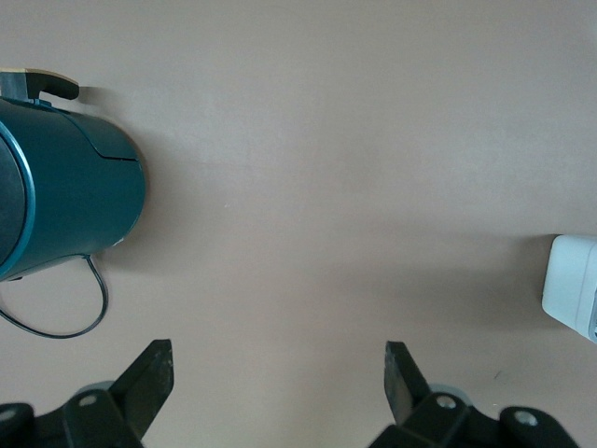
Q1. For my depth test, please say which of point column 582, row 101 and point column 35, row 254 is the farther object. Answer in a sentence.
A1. Of point column 582, row 101 and point column 35, row 254, the one farther from the camera is point column 582, row 101.

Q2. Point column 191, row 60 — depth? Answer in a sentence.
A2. In camera coordinates, point column 191, row 60 has a depth of 58.3 centimetres.

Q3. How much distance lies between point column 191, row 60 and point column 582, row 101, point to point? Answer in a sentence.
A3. The straight-line distance between point column 191, row 60 and point column 582, row 101 is 63.9 centimetres.

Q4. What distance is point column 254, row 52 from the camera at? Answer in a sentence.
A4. The distance between the camera and point column 254, row 52 comes out to 58.0 centimetres.

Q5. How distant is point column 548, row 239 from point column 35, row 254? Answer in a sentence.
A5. The straight-line distance between point column 35, row 254 and point column 548, row 239 is 74.9 centimetres.

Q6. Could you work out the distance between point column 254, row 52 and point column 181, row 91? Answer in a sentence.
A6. Taking depth into account, point column 254, row 52 and point column 181, row 91 are 13.4 centimetres apart.

